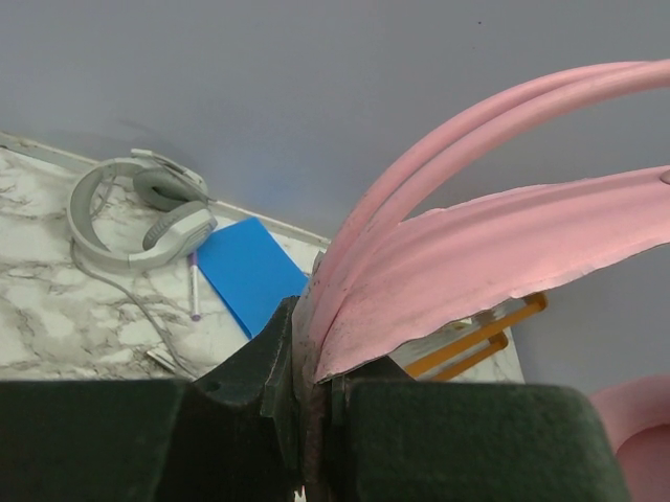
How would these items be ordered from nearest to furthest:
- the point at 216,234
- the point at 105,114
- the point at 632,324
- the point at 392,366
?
the point at 392,366, the point at 105,114, the point at 216,234, the point at 632,324

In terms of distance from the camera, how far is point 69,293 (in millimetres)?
567

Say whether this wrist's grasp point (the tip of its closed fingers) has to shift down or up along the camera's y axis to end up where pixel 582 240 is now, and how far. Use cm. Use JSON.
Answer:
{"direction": "up", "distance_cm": 2.2}

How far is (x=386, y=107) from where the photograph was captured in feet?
1.94

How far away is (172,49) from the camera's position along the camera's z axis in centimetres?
53.0

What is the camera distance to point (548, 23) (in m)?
0.48

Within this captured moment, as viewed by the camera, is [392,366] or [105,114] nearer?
[392,366]

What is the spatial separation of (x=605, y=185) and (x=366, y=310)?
63 mm

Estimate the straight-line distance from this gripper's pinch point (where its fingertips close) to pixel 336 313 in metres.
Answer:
0.06

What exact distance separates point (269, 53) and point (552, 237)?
1.740 ft

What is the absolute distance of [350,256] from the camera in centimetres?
9.3

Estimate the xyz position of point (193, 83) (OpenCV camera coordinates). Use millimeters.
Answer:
(-204, -242, 571)

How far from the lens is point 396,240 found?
3.97 inches

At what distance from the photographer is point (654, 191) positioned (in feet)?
0.30

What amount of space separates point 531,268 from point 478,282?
1.1 centimetres

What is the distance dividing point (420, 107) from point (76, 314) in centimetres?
56.2

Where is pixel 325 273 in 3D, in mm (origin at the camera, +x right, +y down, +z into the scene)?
(-3, 4, 97)

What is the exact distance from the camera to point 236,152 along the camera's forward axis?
676 millimetres

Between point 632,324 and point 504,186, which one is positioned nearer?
point 504,186

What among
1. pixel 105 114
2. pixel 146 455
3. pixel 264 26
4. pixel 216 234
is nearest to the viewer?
pixel 146 455

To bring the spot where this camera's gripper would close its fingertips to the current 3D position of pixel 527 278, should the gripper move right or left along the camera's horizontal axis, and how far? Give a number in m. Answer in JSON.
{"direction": "right", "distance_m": 0.046}

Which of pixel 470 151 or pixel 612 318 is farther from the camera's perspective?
pixel 612 318

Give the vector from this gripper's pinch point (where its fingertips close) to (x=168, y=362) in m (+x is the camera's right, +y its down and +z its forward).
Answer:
(-0.233, 0.131, 0.425)

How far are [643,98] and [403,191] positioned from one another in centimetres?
67.0

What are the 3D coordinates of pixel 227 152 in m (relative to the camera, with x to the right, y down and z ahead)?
(-0.183, -0.172, 0.677)

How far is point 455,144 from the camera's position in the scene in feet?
0.29

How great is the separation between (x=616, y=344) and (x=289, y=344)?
0.97 meters
